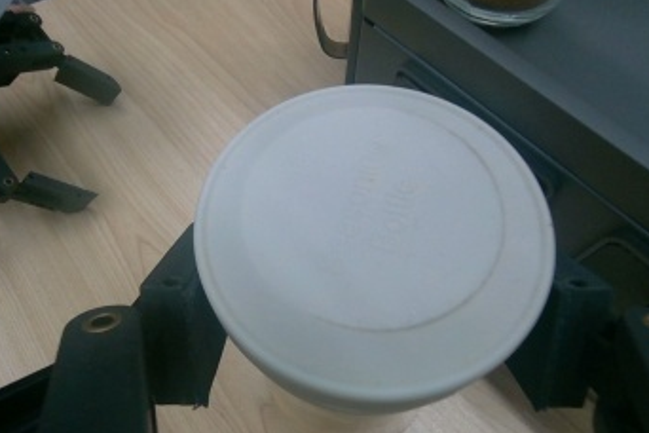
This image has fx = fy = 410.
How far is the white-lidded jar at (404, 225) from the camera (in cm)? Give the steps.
Physical span ≈ 6.3 cm
Endpoints: (226, 328), (521, 159)
Span in the image = √((521 − 226)² + (328 − 159)²) = 340 px
Distance from the camera = focal length × physical span / span in the image = 410 × 6.3 / 340 = 7.6 cm
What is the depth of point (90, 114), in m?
0.306
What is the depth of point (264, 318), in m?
0.066
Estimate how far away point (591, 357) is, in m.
0.073
